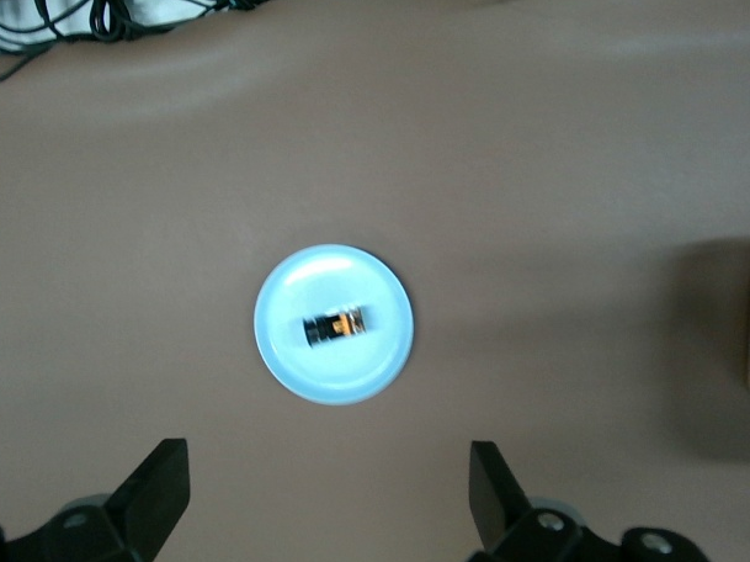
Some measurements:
so is the blue plate at pixel x=326, y=280 left of the tool tip or what
yep
How far forward until the jaws are level with the blue plate at pixel x=326, y=280 (centimeters)?
40.2 cm
Am I supposed to move up or down in my camera frame to point at the blue plate at pixel x=326, y=280?
up
